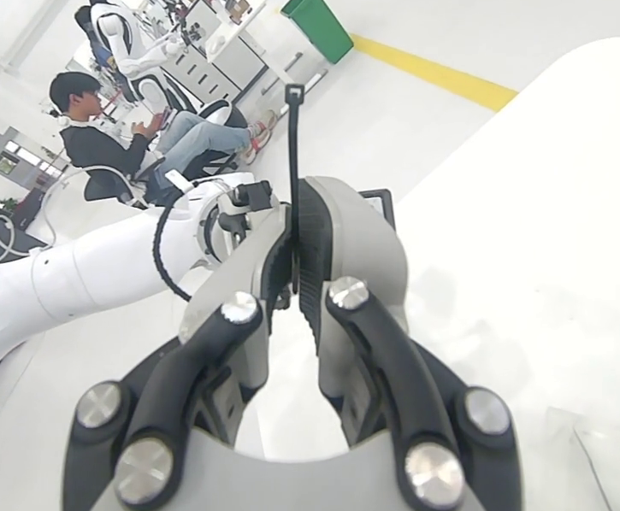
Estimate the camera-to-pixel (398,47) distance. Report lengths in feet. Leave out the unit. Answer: 6.6
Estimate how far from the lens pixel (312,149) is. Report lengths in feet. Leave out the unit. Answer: 6.8
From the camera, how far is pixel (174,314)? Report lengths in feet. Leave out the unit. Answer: 7.5
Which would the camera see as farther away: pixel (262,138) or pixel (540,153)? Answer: pixel (262,138)
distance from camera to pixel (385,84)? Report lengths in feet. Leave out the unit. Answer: 6.3
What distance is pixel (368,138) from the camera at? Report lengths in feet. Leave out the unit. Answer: 5.9
